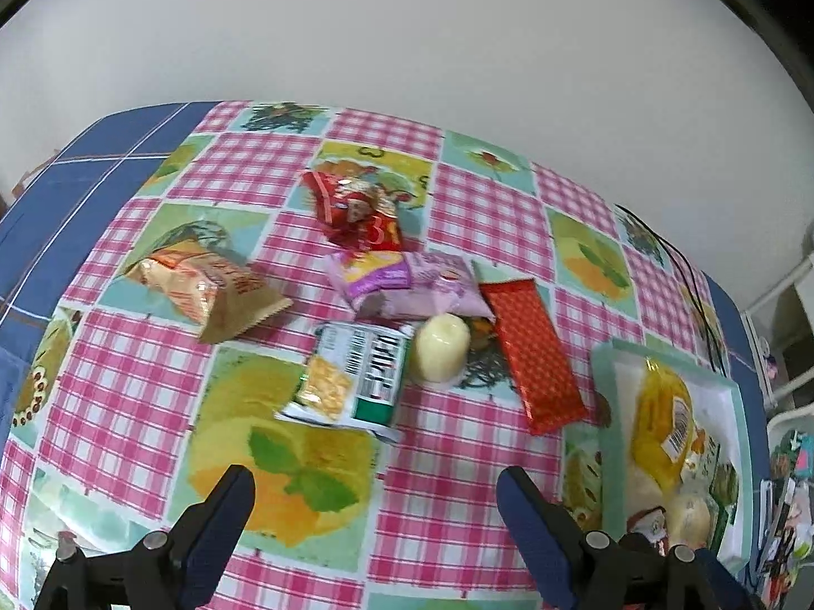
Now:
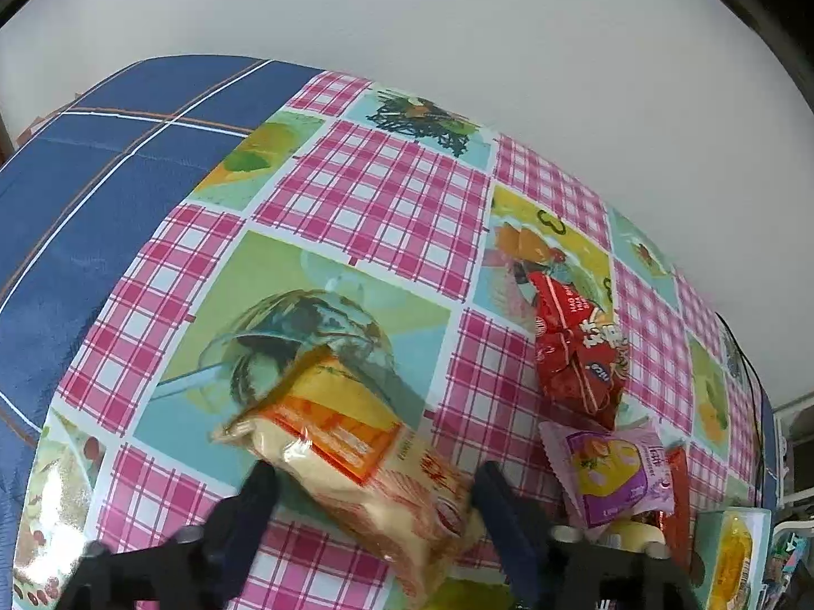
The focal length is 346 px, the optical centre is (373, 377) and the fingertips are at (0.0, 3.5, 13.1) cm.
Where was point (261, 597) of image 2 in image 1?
[144, 371]
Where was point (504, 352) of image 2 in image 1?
[308, 228]
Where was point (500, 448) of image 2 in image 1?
[299, 278]
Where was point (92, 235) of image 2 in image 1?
[82, 225]
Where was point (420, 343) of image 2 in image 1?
[247, 232]
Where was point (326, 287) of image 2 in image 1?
[199, 219]
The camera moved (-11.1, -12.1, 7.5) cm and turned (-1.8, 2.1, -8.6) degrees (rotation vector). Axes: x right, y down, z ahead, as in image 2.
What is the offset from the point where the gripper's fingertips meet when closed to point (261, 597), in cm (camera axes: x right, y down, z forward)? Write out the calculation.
In image 1: (144, 371)
Lens distortion: too large to triangulate
Estimated depth ~ 11.1 cm
Right of the camera ~ -4.4 cm
Down from the camera ~ 8.7 cm
Offset = (right, down, depth) - fingertips = (-4.4, 8.7, 11.1) - (0.0, 3.5, 13.1) = (-4.4, 5.2, -2.0) cm
Would closing now pinch that exact spot? no
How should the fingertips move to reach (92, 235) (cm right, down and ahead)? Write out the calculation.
In image 1: (82, 225)
Lens distortion: too large to triangulate
Estimated depth ~ 13.7 cm
Right of the camera ~ -16.3 cm
Down from the camera ~ -8.2 cm
Offset = (right, down, depth) - fingertips = (-16.3, -8.2, 13.7) - (0.0, 3.5, 13.1) = (-16.3, -11.7, 0.6) cm
Would closing now pinch that exact spot? no
